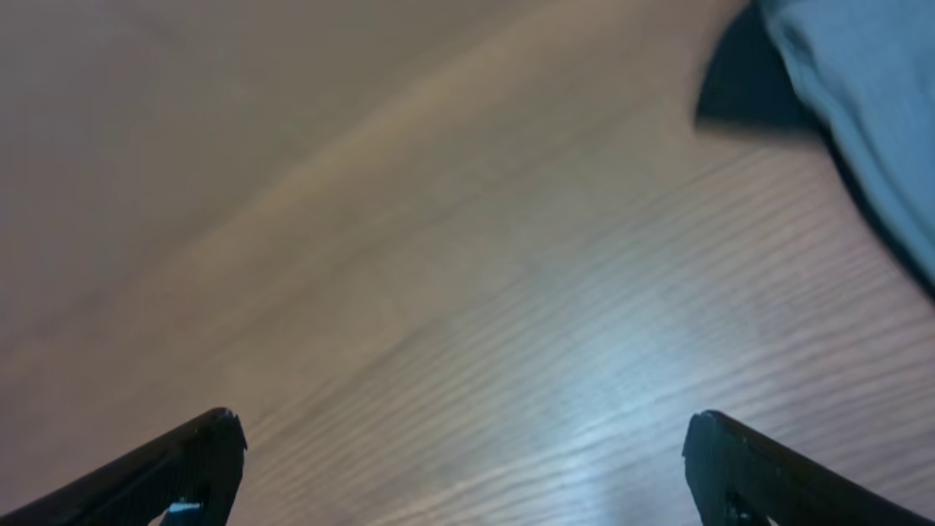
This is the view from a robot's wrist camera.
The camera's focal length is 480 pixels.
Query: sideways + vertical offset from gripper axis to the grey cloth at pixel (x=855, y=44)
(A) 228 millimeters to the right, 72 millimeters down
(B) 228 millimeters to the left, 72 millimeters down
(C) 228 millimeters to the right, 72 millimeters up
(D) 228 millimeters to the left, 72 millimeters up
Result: (C) 228 millimeters to the right, 72 millimeters up
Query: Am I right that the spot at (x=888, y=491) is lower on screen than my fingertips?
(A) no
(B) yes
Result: (B) yes
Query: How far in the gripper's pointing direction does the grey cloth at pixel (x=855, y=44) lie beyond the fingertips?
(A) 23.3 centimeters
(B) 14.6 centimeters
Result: (A) 23.3 centimeters
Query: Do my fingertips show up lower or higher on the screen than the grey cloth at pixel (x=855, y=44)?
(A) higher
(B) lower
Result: (B) lower
